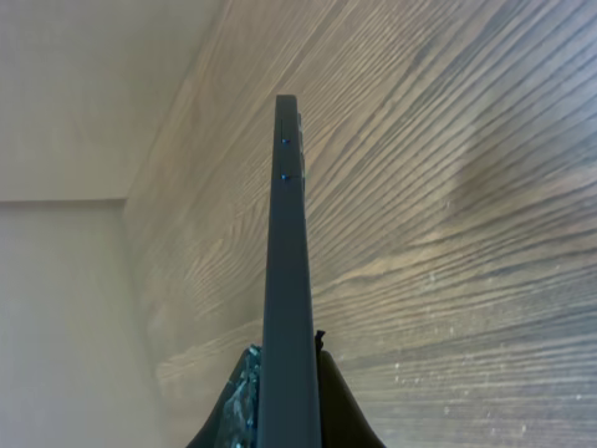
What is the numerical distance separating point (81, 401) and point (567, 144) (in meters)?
0.91

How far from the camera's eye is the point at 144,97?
630mm

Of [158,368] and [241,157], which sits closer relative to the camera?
[241,157]

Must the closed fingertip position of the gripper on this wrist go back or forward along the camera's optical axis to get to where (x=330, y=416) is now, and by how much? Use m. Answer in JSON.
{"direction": "back", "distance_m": 0.031}

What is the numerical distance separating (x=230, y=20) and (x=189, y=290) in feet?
1.36

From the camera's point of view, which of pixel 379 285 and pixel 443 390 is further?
pixel 379 285

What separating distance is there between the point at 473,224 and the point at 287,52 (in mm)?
257

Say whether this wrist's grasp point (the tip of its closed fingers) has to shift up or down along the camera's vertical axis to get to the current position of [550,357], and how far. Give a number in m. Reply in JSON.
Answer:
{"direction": "down", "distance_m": 0.043}

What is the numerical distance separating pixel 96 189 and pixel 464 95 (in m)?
0.80

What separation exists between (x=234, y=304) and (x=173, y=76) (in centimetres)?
34.9

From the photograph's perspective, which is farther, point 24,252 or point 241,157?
point 24,252

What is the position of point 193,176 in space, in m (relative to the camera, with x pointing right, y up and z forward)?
(-0.161, 0.074, 0.620)

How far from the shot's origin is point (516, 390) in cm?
24.8

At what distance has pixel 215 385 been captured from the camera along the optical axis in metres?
0.62

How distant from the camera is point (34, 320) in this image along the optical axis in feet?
2.66

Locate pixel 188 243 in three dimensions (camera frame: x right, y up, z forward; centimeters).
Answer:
(-18.0, -3.1, 66.1)

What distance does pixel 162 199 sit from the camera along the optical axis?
0.74 metres

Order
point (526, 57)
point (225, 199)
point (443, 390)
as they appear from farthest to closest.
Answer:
point (225, 199), point (443, 390), point (526, 57)

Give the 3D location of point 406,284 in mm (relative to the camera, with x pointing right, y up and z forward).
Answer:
(83, -46, 311)

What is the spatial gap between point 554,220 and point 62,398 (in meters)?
0.89

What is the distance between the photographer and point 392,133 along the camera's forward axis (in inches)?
12.15

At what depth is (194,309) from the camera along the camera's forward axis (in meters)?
0.66

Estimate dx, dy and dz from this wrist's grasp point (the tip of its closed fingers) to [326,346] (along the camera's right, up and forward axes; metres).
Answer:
(0.027, -0.085, 0.300)

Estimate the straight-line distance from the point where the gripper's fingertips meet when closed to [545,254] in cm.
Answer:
19.5

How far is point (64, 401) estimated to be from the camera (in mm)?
782

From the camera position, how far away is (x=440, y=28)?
269mm

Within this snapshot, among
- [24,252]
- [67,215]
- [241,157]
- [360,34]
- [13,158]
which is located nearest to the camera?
[360,34]
